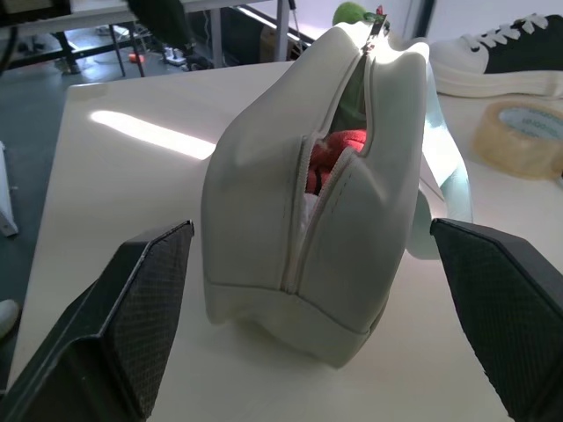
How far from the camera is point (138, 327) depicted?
65 millimetres

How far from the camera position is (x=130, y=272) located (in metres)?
0.066

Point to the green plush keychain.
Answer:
[352,13]

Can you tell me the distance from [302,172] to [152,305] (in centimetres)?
7.8

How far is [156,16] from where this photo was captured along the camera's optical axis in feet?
0.540

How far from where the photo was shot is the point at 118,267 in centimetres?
6.8

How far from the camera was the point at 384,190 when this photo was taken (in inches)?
5.16

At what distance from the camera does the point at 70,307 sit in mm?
61

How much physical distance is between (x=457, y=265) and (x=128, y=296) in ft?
0.254

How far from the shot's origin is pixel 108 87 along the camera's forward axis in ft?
1.670

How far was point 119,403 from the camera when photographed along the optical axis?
63 millimetres

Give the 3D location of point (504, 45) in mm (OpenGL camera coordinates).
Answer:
(343, 251, -524)

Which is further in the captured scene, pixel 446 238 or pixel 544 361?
pixel 446 238

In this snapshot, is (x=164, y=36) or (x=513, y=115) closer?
(x=164, y=36)

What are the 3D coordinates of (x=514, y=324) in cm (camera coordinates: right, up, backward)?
(4.6, -2.2, -6.7)

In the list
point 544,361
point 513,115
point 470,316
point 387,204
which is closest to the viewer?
point 544,361

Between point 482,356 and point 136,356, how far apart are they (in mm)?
73
